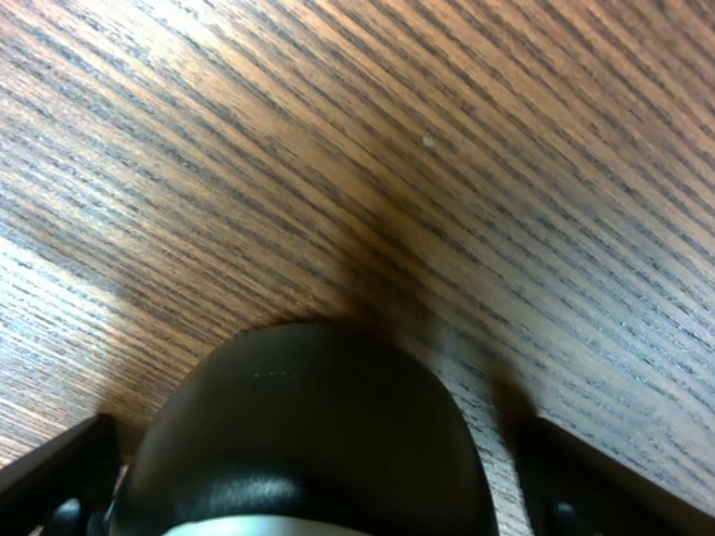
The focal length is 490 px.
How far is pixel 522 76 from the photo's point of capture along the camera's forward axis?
75mm

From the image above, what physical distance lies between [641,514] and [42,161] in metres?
0.099

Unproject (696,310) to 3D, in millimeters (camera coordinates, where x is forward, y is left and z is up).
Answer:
(93, -62, -8)

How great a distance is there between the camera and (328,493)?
0.053 meters

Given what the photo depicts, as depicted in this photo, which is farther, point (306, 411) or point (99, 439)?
point (99, 439)

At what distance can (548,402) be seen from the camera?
9.9cm

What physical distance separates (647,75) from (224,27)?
0.064 meters

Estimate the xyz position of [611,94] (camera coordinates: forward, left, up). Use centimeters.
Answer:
(7.7, -3.9, 2.7)

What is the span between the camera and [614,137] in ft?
0.263

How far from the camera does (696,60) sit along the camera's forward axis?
0.076 m

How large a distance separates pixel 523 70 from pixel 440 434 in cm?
5.5

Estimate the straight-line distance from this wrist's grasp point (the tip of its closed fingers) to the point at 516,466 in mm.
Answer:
41

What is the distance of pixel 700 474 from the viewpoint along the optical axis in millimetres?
109

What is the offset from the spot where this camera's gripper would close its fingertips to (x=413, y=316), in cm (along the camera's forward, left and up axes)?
(-0.6, -1.8, 2.5)

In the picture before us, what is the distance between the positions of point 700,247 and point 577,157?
2.9cm

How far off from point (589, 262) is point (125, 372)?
0.287ft

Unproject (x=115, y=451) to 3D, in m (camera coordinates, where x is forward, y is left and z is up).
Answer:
(0.092, 0.048, -0.036)

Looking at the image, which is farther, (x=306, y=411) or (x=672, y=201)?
(x=672, y=201)

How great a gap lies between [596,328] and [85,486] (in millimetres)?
96

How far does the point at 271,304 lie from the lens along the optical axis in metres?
0.086

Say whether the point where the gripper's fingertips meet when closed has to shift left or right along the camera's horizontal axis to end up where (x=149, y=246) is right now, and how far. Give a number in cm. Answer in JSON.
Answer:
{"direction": "left", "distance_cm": 2.7}

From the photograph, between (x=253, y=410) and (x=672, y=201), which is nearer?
(x=253, y=410)

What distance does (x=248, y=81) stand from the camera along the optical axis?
7.2cm

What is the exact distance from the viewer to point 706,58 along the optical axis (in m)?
0.077
